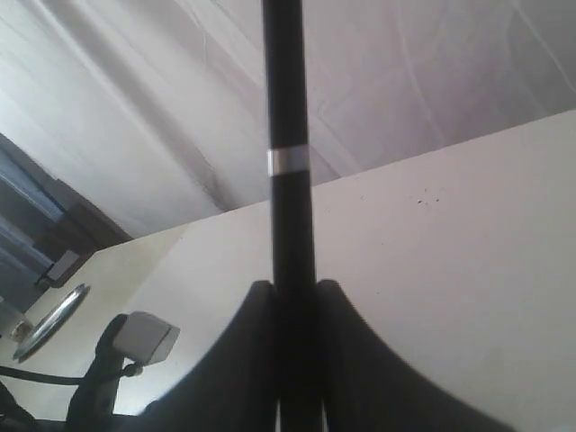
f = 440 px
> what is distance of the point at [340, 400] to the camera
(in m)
0.073 metres
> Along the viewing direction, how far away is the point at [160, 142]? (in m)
1.039 metres
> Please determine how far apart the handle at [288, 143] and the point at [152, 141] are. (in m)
1.023 metres
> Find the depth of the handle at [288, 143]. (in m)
0.102 metres
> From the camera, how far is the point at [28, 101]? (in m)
1.386 metres
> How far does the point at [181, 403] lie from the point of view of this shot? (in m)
0.068 metres
